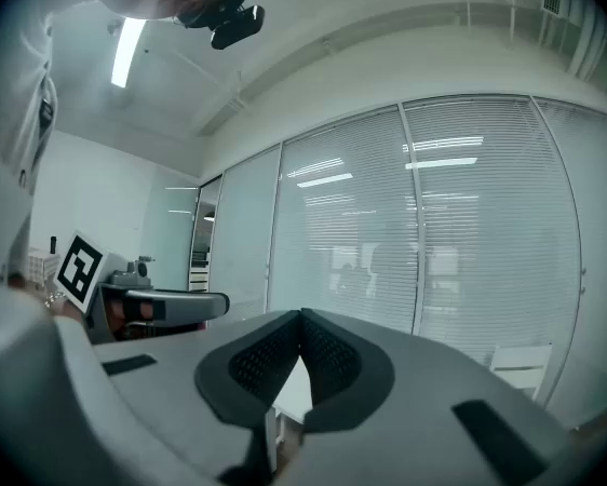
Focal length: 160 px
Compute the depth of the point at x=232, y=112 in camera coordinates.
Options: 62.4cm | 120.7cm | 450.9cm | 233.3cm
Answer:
233.3cm
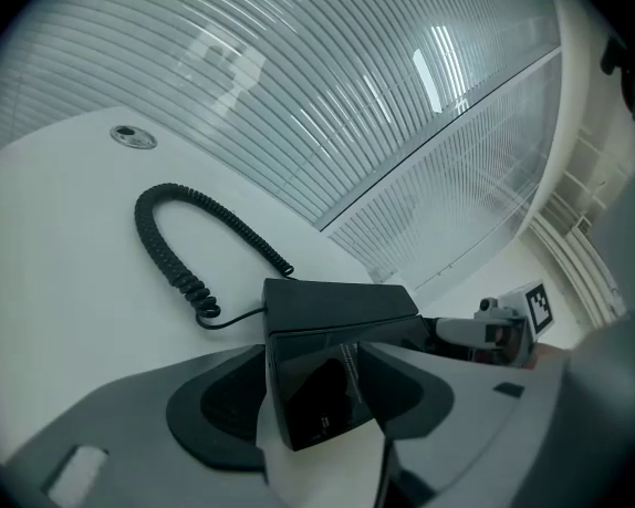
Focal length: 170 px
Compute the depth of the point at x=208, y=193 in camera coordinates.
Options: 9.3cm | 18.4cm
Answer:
18.4cm
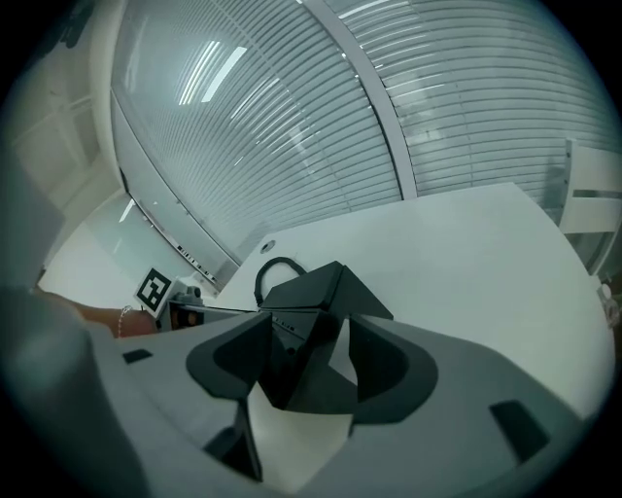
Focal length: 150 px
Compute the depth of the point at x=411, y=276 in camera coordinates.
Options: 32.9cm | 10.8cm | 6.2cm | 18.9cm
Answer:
18.9cm
